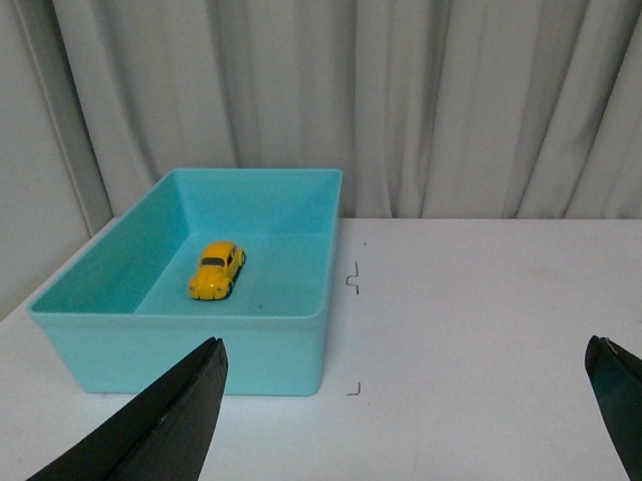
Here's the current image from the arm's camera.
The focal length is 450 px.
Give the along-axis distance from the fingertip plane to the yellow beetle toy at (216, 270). 35.6 cm
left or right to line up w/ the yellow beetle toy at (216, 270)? Left
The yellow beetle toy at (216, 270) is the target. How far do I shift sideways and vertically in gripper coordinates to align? Left by 17.3 cm; down by 21.2 cm
